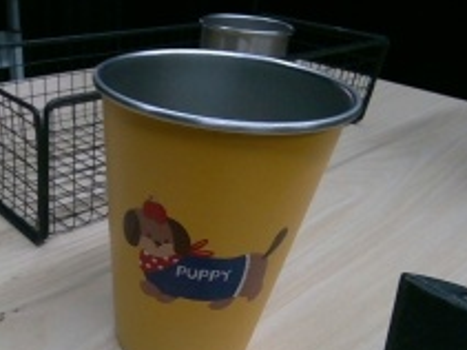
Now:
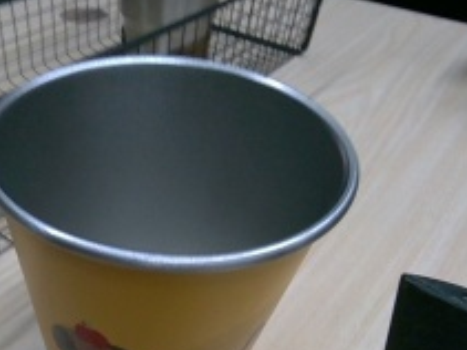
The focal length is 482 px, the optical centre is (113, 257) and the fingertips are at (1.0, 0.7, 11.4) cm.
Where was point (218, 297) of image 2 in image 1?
[252, 168]
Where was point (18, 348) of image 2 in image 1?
[82, 292]
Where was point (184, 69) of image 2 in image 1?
[245, 59]
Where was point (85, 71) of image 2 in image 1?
[171, 54]
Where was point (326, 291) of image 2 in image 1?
[358, 289]
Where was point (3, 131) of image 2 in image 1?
[110, 74]
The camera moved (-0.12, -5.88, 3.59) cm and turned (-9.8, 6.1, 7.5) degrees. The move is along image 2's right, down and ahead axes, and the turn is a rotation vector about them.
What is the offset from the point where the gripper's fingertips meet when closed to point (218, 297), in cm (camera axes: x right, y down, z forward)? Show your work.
Match in image 1: (252, 168)
Lens distortion: small
With the camera's turn undone = (252, 168) rotated by (9.8, -6.1, -7.5) degrees = (185, 68)
Parallax in y = 68 - 297 = -229 px
Pixels from centre = 68 - 257 = -189 px
Depth = (focal length · move down - pixels from centre · move ahead) / parallax = (482 · (-5.88) - (-189) · 3.59) / (-229) = (-2834.16 - (-678.51)) / (-229) = -2155.65 / (-229) = 9.4 cm
Right of the camera = (x - centre x) · depth / focal length = (218 - 113) · 9.4 / 482 = 2.0 cm
Down from the camera = (y - centre y) · depth / focal length = (297 - 257) · 9.4 / 482 = 0.8 cm
From the fingertips = (right, down, depth) - fingertips = (2.0, 0.8, 9.4) - (1.0, 0.7, 11.4) = (1.0, 0.1, -2.0) cm
Is that point where the fingertips would close? yes
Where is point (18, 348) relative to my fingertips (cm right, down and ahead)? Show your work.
Match in image 1: (82, 292)
Lens distortion: small
With the camera's turn undone = (82, 292) rotated by (9.8, -6.1, -7.5) degrees = (29, 217)
Parallax in y = 217 - 348 = -131 px
Pixels from centre = 217 - 257 = -40 px
Depth = (focal length · move down - pixels from centre · move ahead) / parallax = (482 · (-5.88) - (-40) · 3.59) / (-131) = (-2834.16 - (-143.6)) / (-131) = -2690.56 / (-131) = 20.5 cm
Right of the camera = (x - centre x) · depth / focal length = (18 - 113) · 20.5 / 482 = -4.0 cm
Down from the camera = (y - centre y) · depth / focal length = (348 - 257) · 20.5 / 482 = 3.9 cm
From the fingertips = (right, down, depth) - fingertips = (-4.0, 3.9, 20.5) - (1.0, 0.7, 11.4) = (-5.0, 3.2, 9.1) cm
Is that point where the fingertips would close? no
